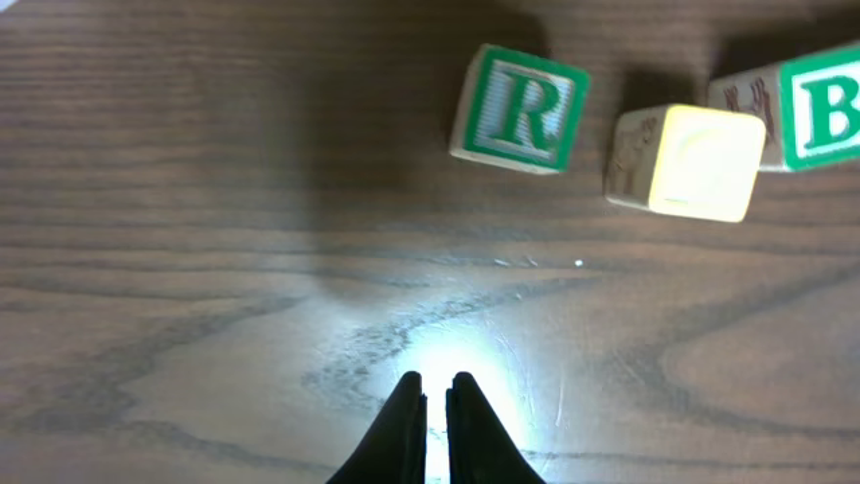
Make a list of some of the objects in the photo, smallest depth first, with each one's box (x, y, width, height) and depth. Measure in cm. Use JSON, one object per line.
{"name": "green letter block", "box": [452, 46, 137, 129], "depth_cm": 11.6}
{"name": "green letter block", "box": [779, 44, 81, 127], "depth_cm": 12.0}
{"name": "yellow wooden block", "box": [606, 105, 160, 117], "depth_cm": 12.1}

